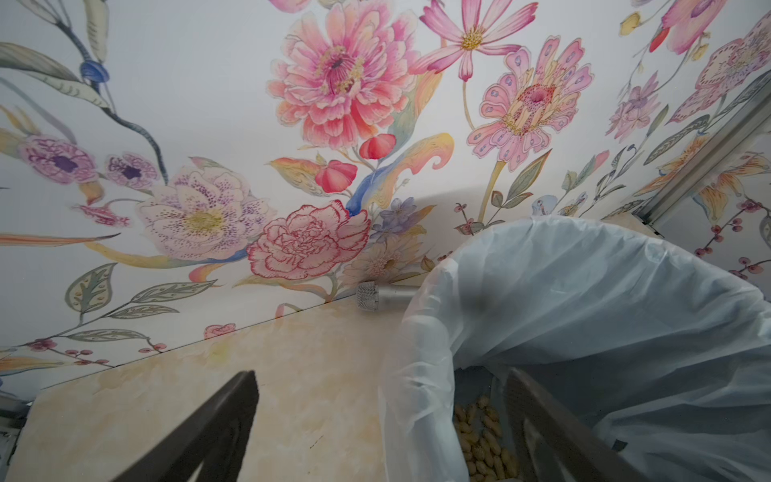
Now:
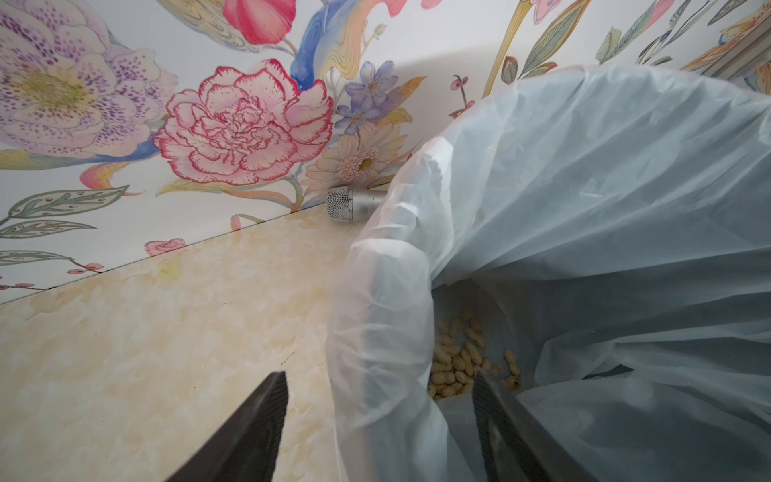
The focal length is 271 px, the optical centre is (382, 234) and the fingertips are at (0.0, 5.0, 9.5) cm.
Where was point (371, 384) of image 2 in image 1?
[421, 396]
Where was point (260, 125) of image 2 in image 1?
[318, 237]
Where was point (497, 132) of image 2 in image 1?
[484, 253]
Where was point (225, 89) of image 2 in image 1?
[303, 217]
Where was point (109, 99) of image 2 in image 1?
[232, 224]
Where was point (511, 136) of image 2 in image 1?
[494, 254]
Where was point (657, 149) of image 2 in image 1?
[592, 262]
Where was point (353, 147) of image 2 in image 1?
[381, 251]
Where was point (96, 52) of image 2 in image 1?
[238, 200]
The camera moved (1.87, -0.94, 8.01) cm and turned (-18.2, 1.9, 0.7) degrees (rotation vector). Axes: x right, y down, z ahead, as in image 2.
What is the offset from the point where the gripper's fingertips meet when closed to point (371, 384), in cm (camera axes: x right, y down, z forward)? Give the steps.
Same point in image 1: (421, 396)
Lens distortion: small, but non-square pixels can throw off triangulation
Depth by eye ≈ 9.0 cm
Right of the camera ≈ -0.3 cm
Down from the camera ≈ 4.7 cm
From the fingertips = (right, down, depth) - fingertips = (-0.3, 4.7, 9.0) - (0.0, 5.0, 9.5) = (-0.3, -0.3, -0.5) cm
Between the fingers? yes
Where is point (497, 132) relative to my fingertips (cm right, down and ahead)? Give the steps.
Same point in image 1: (484, 253)
Lens distortion: small, but non-square pixels can throw off triangulation
Depth by eye ≈ 12.6 cm
Right of the camera ≈ 5.4 cm
Down from the camera ≈ -4.5 cm
From the fingertips = (right, down, depth) - fingertips = (5.4, -4.5, 12.6) - (0.0, 5.0, 9.5) = (5.4, -9.5, 3.1) cm
Between the fingers? no
